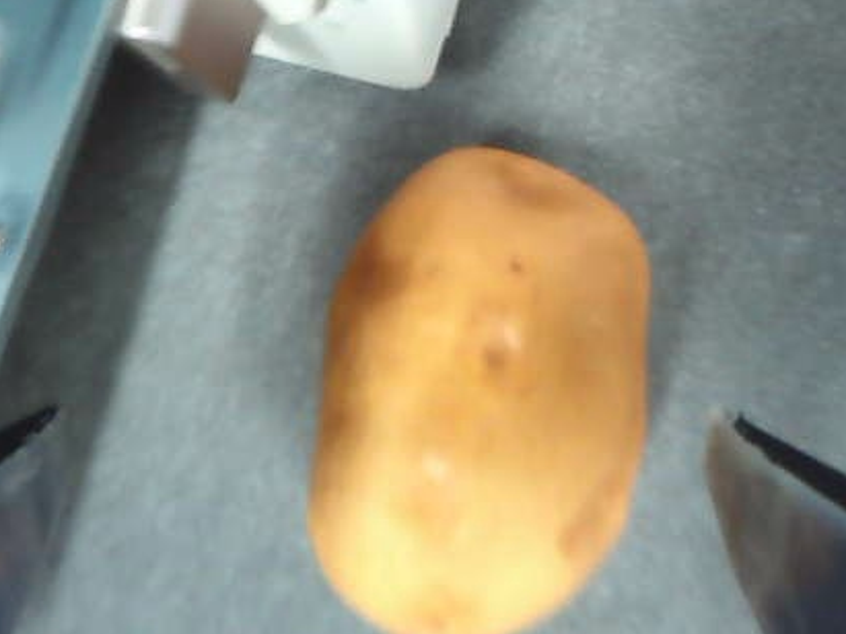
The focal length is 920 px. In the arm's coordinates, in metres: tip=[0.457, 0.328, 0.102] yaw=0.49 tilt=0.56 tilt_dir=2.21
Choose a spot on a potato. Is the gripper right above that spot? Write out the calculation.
Potato: at (484, 385)
Spot straight below the gripper: (419, 429)
Error right in the image: about 0.012 m
Error up in the image: about 0.007 m
Image right, in the arm's axes = (cos(yaw), sin(yaw)) = (cos(0.49), sin(0.49)) = (0.882, 0.471)
Image up, in the arm's axes = (-sin(yaw), cos(yaw)) = (-0.471, 0.882)
Move = error right * image right + error up * image up = 0.012 * (0.882, 0.471) + 0.007 * (-0.471, 0.882) = (0.007, 0.012) m
New position = tip + move = (0.457, 0.328) + (0.007, 0.012) = (0.464, 0.340) m
Length of the move = sqrt(0.007^2 + 0.012^2) = 0.014 m
Lined up (within 0.02 m)? 0.014 < 0.02, so yes
